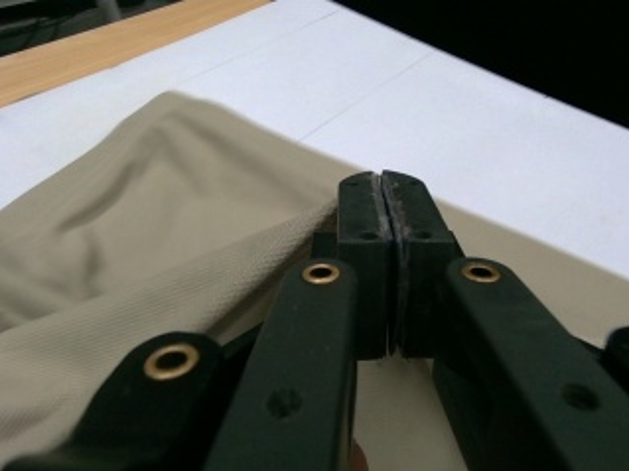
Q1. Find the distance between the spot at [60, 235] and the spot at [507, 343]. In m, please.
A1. 0.222m

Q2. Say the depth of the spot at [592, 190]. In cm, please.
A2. 26.0cm

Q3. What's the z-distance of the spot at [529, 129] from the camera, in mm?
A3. 301mm

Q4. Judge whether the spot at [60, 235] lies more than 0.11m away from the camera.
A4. yes

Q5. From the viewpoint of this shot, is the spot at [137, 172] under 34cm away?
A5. yes

